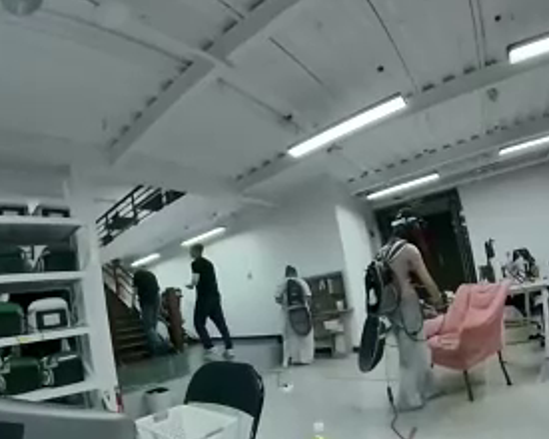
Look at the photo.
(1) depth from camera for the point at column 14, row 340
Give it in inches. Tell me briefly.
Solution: The camera is separated from the point at column 14, row 340 by 51.4 inches.
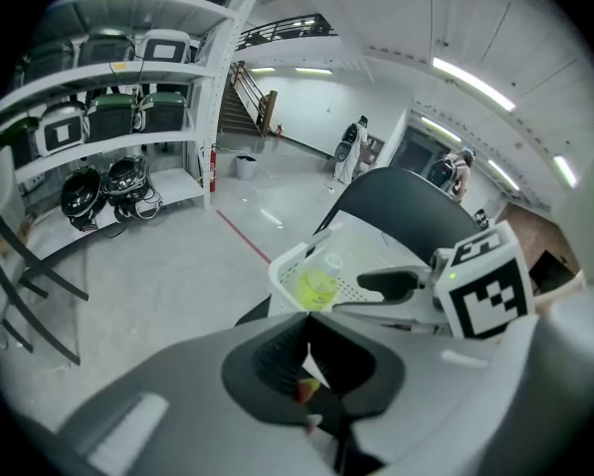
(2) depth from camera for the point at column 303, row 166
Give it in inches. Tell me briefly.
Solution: The camera is separated from the point at column 303, row 166 by 115.2 inches.
